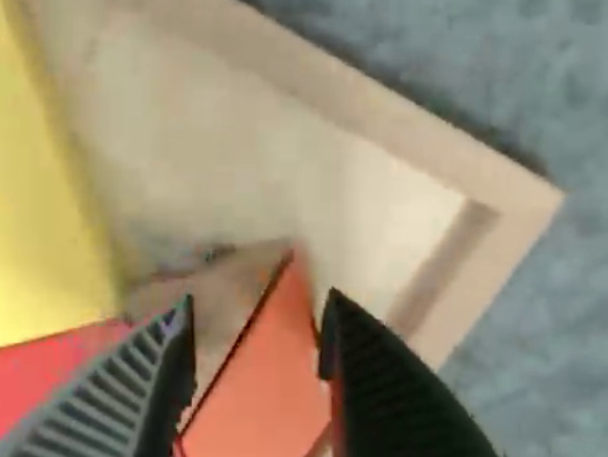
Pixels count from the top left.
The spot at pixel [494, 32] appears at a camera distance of 4.4 inches.
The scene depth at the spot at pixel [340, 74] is 4.2 inches.
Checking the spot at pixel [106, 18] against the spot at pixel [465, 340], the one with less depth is the spot at pixel [106, 18].
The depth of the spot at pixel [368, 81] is 4.2 inches.
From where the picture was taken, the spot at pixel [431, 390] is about 3.8 inches away.
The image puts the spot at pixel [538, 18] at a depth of 4.4 inches.
